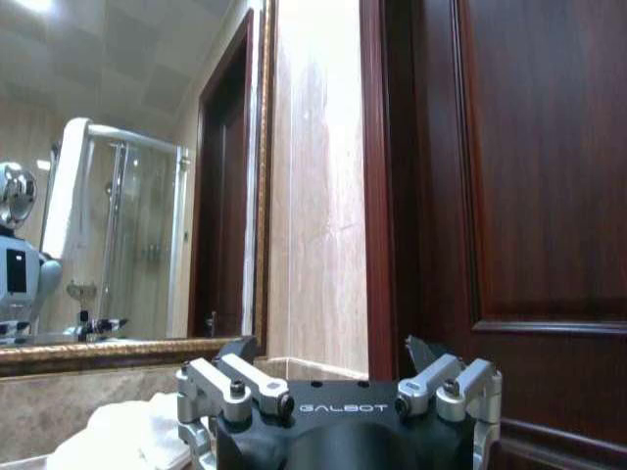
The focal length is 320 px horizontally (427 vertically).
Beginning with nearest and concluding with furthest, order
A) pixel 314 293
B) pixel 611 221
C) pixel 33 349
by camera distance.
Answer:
1. pixel 611 221
2. pixel 33 349
3. pixel 314 293

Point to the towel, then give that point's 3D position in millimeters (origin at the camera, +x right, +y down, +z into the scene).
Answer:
(128,435), at (-337, 268, 574)

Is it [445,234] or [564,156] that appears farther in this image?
[445,234]

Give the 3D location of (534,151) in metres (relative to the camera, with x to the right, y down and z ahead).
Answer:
(0.411, -0.121, 0.599)

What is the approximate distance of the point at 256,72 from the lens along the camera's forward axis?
3.716ft

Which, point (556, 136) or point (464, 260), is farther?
point (464, 260)

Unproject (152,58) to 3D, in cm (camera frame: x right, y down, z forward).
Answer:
(-39.2, -32.2, 76.7)

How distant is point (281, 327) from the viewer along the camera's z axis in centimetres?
102.7

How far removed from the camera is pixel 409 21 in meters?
0.867

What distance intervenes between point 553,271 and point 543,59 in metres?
0.301

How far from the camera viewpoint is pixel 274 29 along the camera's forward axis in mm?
1249

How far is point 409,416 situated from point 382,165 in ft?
2.188

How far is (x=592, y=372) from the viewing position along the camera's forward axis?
0.501 metres

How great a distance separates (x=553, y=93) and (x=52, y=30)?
0.988 meters

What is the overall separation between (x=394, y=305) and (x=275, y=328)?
44.9 centimetres

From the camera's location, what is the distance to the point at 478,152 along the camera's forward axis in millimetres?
683

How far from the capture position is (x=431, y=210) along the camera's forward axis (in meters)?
0.759

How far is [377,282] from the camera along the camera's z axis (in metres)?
0.720
